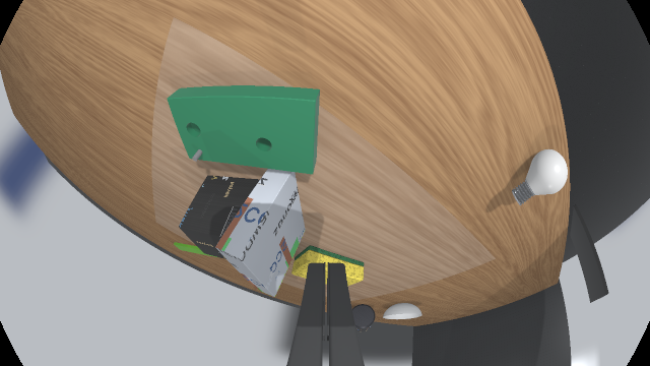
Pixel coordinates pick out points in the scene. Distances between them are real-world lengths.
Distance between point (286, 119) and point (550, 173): 19.3 cm
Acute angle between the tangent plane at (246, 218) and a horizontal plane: 90 degrees
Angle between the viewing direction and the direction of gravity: 48 degrees
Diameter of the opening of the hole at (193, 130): 1.3 cm
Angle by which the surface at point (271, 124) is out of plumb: 90 degrees
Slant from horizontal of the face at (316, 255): 88 degrees
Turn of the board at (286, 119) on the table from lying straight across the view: 3 degrees
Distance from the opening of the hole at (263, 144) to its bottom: 1.2 cm
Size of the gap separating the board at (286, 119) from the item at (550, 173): 16.7 cm
